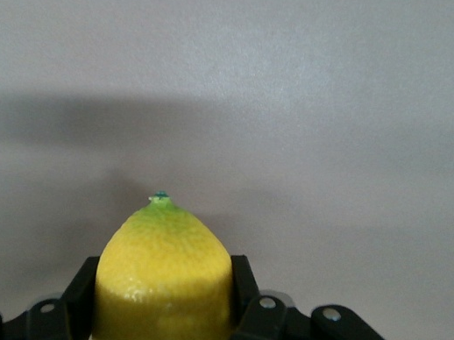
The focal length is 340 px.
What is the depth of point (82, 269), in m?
0.142
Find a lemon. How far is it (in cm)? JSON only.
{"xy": [163, 288], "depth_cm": 11.4}
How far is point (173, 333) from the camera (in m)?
0.110
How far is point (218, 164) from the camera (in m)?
0.209
